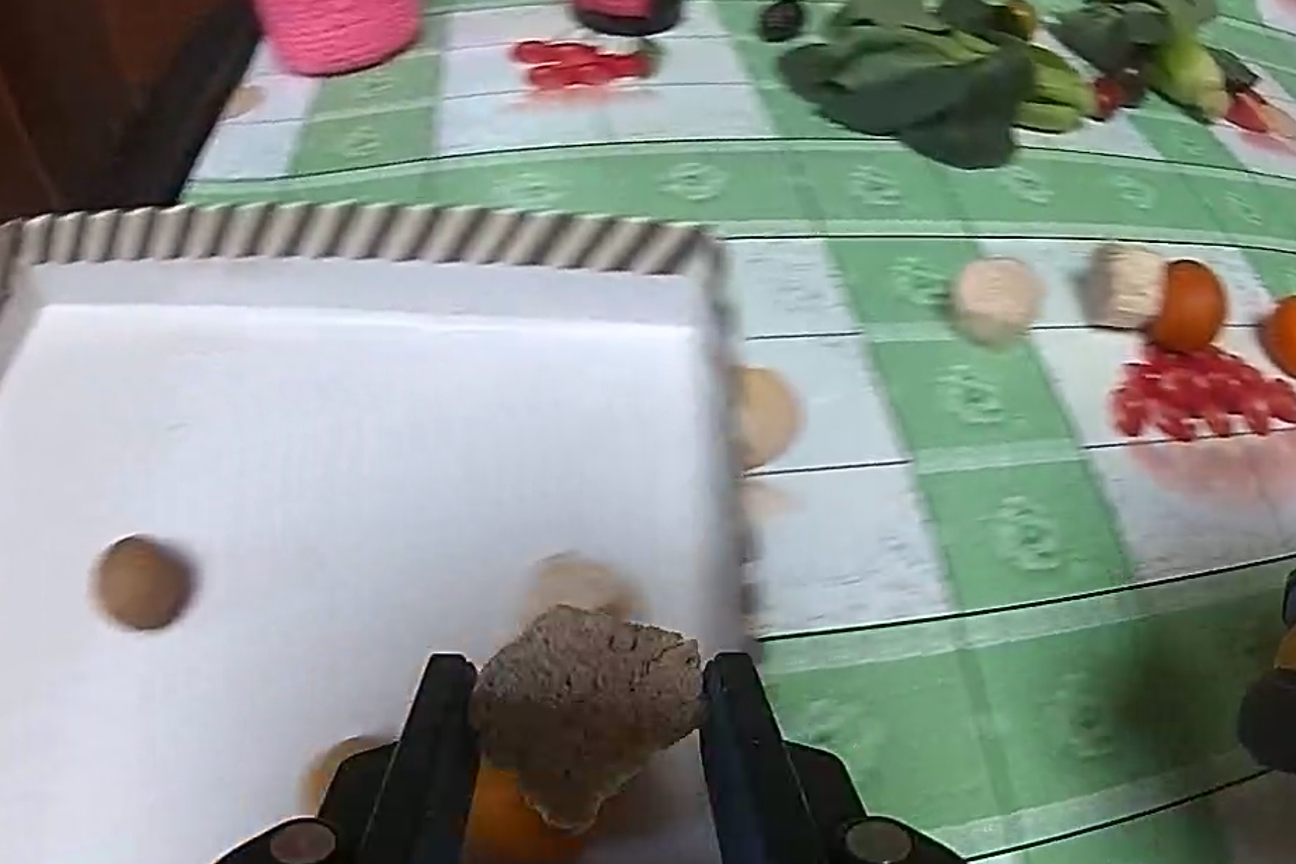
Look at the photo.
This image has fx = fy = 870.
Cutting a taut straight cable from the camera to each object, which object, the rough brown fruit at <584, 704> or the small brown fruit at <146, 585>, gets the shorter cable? The rough brown fruit
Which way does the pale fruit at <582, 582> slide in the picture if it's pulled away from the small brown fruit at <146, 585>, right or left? Right
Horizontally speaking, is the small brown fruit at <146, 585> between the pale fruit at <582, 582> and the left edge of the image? Yes
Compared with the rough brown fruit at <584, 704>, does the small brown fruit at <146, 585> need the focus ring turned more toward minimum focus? No
